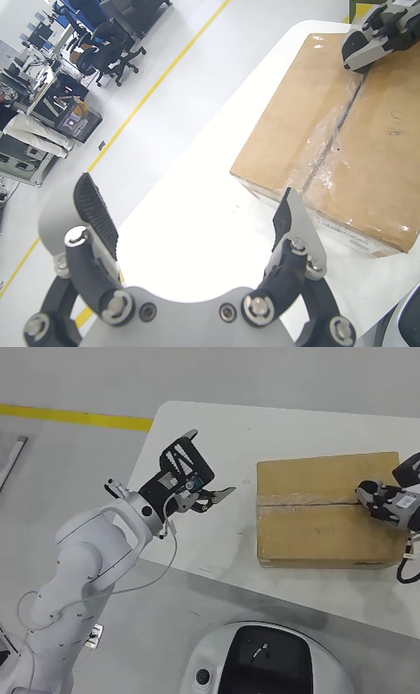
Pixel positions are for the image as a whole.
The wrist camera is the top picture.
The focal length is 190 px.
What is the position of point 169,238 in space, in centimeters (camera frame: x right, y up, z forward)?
(-11.7, -19.0, 52.9)

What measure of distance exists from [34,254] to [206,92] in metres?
2.810

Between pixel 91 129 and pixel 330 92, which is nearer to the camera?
pixel 330 92

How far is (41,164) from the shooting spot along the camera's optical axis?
270.1 centimetres

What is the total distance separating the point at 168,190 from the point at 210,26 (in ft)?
7.465

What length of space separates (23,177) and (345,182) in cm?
394.2

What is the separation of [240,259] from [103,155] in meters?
2.251

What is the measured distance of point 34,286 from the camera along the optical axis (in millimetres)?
1766

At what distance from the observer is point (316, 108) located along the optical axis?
0.304 metres

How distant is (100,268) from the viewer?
0.068 meters

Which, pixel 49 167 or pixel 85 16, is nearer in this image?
pixel 85 16

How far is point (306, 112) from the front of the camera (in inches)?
12.23

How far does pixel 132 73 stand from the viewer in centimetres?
263.4

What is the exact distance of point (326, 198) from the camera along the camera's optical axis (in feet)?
0.817

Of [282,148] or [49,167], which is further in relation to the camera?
[49,167]

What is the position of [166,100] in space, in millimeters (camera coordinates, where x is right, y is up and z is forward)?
(-454, 765, 1960)

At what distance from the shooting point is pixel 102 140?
7.533ft
